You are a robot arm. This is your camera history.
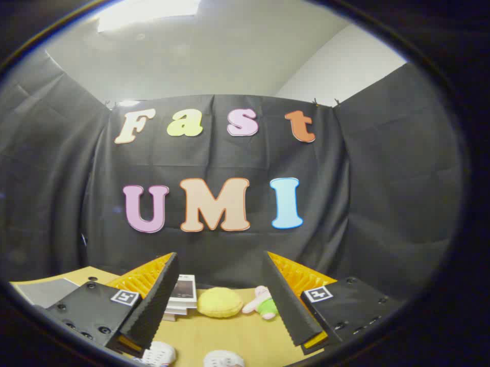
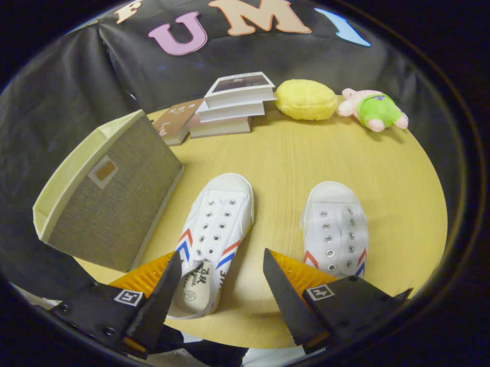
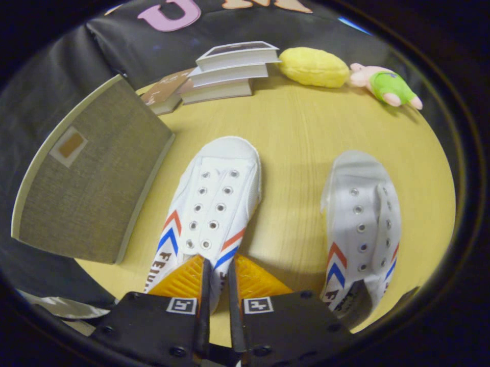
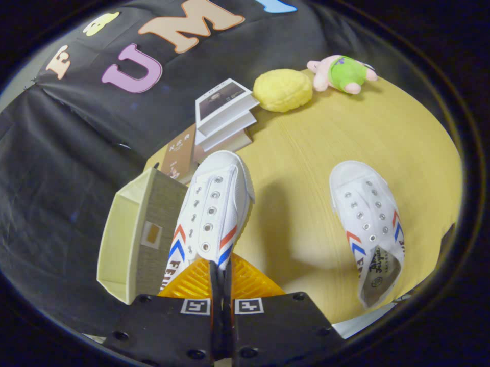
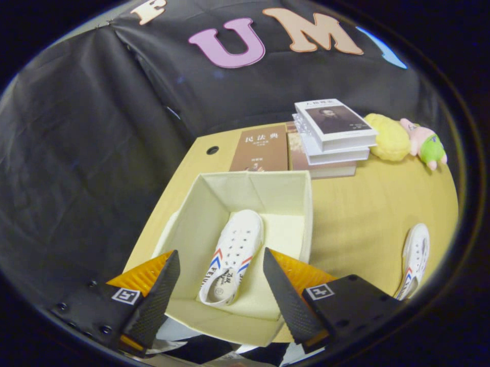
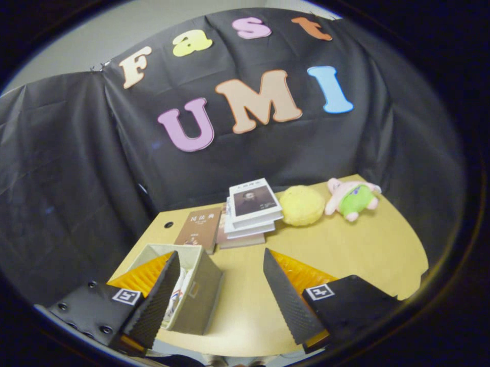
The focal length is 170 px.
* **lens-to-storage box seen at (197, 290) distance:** 28 centimeters
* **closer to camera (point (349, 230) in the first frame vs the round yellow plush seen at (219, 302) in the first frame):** the round yellow plush seen at (219, 302) in the first frame
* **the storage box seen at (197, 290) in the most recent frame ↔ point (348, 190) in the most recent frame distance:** 58 centimeters
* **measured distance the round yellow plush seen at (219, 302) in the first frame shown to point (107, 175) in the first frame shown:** 105 centimeters
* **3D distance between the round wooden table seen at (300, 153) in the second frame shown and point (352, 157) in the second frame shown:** 12 centimeters
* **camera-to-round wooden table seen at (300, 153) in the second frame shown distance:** 32 centimeters
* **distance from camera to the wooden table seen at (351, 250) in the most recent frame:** 40 centimeters
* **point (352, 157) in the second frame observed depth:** 29 centimeters
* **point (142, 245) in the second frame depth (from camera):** 24 centimeters
